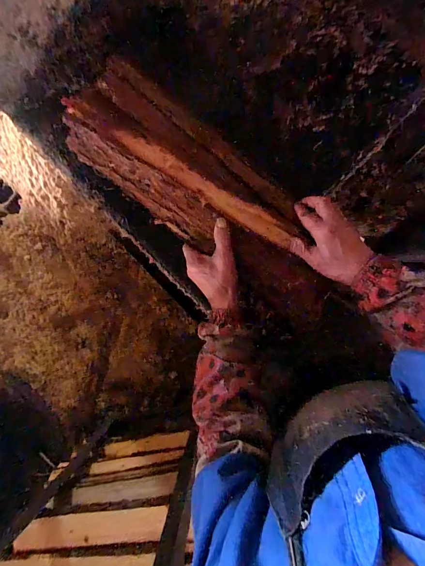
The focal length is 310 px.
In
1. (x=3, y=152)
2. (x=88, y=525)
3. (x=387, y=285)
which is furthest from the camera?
(x=3, y=152)

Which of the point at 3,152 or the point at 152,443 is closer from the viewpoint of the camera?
the point at 152,443

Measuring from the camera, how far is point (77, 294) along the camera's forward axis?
1.41 meters

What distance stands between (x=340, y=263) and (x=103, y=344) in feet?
4.13

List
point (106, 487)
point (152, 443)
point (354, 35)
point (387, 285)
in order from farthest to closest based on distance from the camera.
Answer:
point (152, 443)
point (106, 487)
point (354, 35)
point (387, 285)

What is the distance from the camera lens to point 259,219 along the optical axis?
18.35 inches

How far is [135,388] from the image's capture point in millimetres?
1394

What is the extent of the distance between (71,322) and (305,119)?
50.47 inches

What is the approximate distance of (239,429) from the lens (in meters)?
0.38

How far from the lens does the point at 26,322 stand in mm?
1411

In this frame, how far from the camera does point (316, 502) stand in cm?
24.4

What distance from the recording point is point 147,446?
109.1cm

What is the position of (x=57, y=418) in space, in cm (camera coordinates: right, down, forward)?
(-69.7, 61.0, 137.7)

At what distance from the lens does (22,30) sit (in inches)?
19.20

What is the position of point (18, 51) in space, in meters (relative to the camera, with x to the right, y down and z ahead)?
(-0.319, -0.381, 0.504)

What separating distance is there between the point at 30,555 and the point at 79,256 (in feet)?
3.34

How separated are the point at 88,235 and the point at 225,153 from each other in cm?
102.2

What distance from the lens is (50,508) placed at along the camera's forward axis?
0.83 metres

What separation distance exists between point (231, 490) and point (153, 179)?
0.43 meters

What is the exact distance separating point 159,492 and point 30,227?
1.19 m

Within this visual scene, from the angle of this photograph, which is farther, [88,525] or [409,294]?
[88,525]

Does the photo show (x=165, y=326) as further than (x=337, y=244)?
Yes

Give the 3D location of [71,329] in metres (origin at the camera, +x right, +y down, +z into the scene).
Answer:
(-0.648, 0.215, 1.408)
